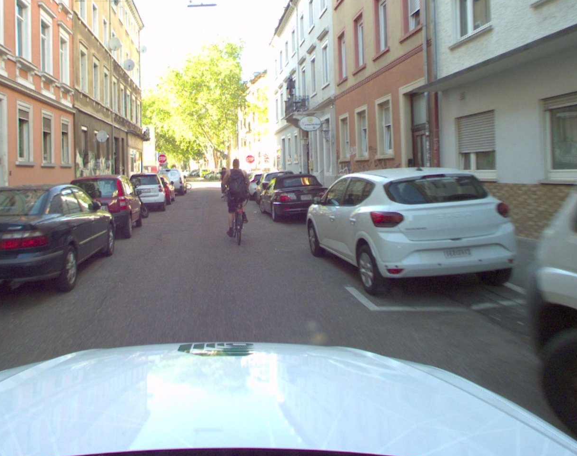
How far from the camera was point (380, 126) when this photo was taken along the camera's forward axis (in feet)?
52.8

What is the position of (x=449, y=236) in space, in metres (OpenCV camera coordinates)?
(1.78, 0.07, 5.77)

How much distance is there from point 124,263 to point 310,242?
3.42 m

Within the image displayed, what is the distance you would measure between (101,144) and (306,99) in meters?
12.1

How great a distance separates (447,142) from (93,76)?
18561 mm

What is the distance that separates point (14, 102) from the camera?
42.5 feet

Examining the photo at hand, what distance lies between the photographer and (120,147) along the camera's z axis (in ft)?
97.2

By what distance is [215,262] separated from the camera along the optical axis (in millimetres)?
7610

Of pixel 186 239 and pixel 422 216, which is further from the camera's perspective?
pixel 186 239

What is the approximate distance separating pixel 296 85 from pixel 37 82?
17.9 metres

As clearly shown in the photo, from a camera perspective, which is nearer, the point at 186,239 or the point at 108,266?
the point at 108,266

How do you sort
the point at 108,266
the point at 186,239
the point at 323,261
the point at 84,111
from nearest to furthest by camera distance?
the point at 108,266
the point at 323,261
the point at 186,239
the point at 84,111

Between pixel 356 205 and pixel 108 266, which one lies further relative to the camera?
pixel 108 266

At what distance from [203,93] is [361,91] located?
60.0 m

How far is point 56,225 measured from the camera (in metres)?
5.41

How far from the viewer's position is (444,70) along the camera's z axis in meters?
11.6

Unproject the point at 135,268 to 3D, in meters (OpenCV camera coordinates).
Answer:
(-2.49, 0.65, 7.25)

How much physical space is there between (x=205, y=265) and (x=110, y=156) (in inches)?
871

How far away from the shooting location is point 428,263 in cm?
568

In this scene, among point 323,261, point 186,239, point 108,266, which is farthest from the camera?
point 186,239

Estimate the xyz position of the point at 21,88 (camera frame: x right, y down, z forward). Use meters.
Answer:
(-8.55, -4.33, 13.15)

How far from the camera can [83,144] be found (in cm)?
2124

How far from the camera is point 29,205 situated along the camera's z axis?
223 inches
